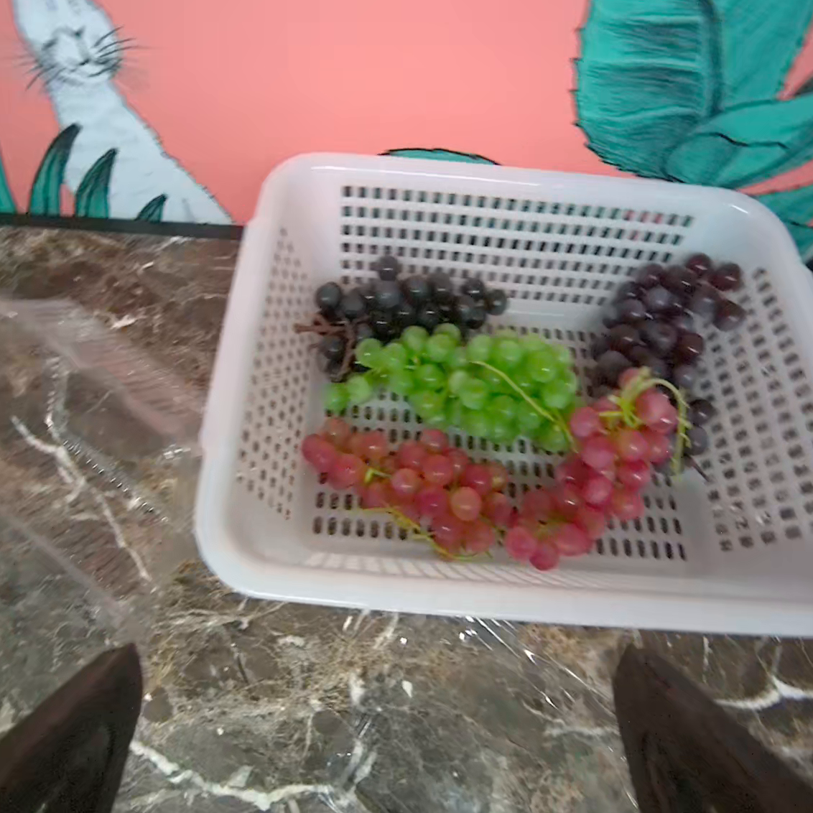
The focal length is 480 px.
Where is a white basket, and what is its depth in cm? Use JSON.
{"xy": [775, 547], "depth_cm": 28.8}
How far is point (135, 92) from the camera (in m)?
0.362
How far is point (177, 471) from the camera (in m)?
0.339
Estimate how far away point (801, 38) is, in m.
0.311
